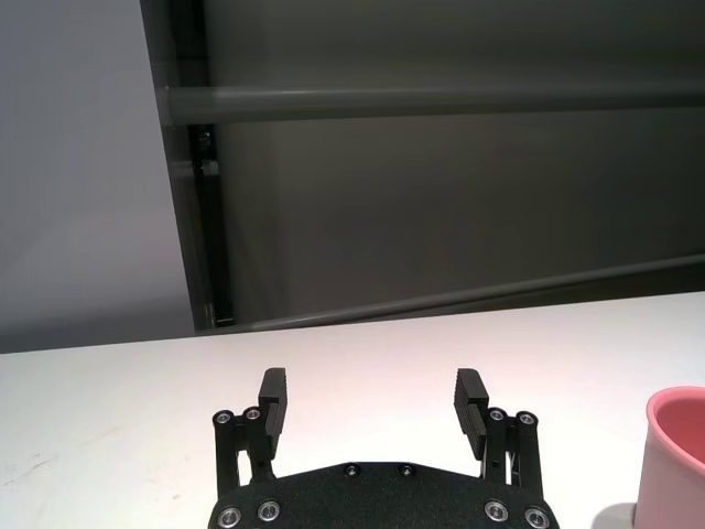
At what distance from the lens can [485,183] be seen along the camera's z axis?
3.097ft

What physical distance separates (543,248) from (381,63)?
59.0 cm

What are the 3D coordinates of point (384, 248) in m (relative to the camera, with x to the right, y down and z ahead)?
(0.078, -0.033, 0.930)

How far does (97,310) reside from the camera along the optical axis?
18.44 inches

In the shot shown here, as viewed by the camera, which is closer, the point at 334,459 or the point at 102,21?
the point at 334,459

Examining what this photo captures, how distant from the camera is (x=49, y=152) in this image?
41.0cm

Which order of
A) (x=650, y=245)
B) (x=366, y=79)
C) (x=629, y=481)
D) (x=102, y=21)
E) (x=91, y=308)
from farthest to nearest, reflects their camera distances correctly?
(x=650, y=245)
(x=366, y=79)
(x=91, y=308)
(x=102, y=21)
(x=629, y=481)

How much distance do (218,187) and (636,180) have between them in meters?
0.993

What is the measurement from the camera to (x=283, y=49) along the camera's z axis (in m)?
0.758

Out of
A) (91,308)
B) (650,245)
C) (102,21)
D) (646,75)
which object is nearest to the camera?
(102,21)

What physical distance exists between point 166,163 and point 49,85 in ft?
0.388

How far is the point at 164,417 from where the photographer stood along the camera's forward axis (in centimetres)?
32.2

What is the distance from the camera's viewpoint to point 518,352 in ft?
1.293

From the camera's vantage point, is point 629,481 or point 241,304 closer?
point 629,481

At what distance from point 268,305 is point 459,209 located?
18.28 inches

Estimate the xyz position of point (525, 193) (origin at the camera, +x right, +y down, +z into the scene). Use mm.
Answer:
(405, -161, 982)

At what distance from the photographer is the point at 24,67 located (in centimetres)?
38.5

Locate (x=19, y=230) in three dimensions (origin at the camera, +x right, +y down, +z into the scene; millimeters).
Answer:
(-328, -33, 425)

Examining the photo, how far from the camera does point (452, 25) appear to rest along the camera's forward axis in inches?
32.34

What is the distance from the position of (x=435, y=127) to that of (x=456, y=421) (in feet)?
2.262

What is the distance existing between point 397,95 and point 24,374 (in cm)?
54.9

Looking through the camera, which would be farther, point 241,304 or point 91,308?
point 241,304

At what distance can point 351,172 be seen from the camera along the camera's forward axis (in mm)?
854
